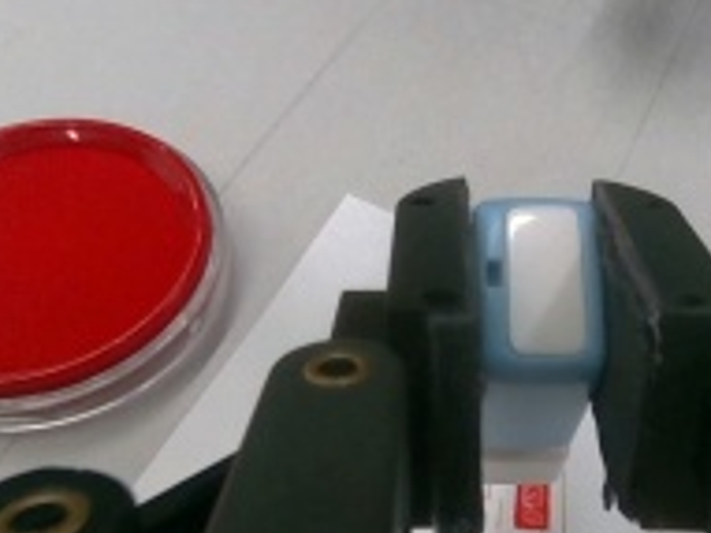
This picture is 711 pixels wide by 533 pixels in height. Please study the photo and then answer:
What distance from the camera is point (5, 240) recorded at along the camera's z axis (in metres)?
0.193

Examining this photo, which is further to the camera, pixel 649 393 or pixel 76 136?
pixel 76 136

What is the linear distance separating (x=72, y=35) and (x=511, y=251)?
0.658 ft

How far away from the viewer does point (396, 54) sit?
0.251 metres

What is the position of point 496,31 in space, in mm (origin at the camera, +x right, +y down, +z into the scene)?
(46, -74, 256)

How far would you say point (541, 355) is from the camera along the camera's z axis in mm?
97

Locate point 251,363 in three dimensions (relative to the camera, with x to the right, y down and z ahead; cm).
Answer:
(-2.2, 2.2, 18.4)

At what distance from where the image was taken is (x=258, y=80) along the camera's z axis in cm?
24.6

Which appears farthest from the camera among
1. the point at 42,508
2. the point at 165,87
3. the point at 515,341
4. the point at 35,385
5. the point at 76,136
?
the point at 165,87

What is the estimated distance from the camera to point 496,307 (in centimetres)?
10.0

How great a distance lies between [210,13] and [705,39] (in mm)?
157

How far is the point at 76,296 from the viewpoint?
0.599 feet

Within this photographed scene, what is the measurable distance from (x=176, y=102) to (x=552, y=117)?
0.107 meters

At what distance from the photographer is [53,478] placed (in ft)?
0.225

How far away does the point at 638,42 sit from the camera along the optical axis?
0.822 feet

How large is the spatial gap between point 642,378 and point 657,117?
0.166m

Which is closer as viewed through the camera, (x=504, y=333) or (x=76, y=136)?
(x=504, y=333)

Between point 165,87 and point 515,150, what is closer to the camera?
point 515,150

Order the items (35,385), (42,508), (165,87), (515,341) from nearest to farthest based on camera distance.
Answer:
(42,508) < (515,341) < (35,385) < (165,87)

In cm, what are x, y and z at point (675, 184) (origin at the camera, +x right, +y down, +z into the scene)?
(8.8, -2.3, 21.2)

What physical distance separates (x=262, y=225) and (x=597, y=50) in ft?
0.396

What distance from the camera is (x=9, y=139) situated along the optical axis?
209 millimetres

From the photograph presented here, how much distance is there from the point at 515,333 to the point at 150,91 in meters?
0.175
